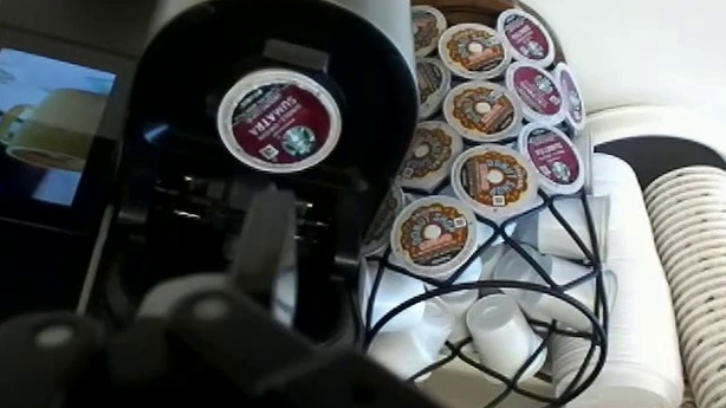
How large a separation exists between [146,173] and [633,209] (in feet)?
1.481

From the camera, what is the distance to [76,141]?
1.289 feet

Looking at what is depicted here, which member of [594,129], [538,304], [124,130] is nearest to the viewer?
[124,130]

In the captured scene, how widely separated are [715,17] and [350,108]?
0.416m

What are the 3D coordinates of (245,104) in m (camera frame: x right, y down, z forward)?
(-0.047, -0.040, 0.341)

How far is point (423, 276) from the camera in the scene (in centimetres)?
47.8

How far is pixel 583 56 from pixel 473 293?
8.78 inches

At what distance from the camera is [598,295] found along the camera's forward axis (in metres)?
0.553

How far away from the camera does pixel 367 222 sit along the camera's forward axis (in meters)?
0.399

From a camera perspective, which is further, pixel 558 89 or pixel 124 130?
pixel 558 89

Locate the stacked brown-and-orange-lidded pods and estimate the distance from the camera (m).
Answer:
(494, 177), 0.498 m

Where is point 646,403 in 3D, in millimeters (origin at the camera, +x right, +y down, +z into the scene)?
(199, 140, 623)

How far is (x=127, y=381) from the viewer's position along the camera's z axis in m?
0.112

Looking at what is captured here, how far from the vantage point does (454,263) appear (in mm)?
473

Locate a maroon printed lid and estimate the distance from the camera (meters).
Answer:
(279, 120), 0.348 meters

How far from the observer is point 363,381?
0.094m

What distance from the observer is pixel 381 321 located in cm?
49.1

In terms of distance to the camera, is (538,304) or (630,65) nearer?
(538,304)

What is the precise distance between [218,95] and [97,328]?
0.243 metres
